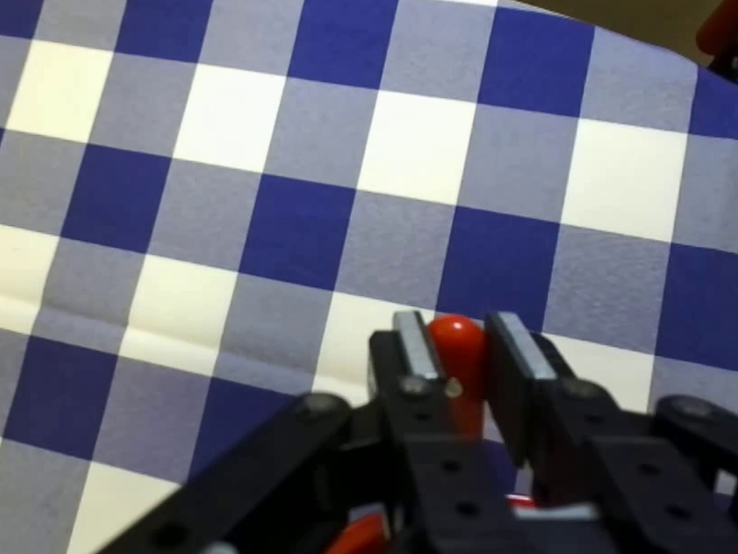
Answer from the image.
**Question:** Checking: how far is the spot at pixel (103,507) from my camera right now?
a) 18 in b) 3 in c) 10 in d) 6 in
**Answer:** c

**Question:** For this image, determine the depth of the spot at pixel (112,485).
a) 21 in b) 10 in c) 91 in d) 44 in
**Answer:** b

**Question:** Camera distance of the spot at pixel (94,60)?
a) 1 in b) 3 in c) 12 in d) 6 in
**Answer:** c

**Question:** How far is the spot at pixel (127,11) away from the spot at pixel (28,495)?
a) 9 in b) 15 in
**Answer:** a

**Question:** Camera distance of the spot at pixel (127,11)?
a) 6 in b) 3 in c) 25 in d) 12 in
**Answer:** d

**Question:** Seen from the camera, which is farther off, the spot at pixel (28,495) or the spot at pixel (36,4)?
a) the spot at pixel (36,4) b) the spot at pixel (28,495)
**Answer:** a

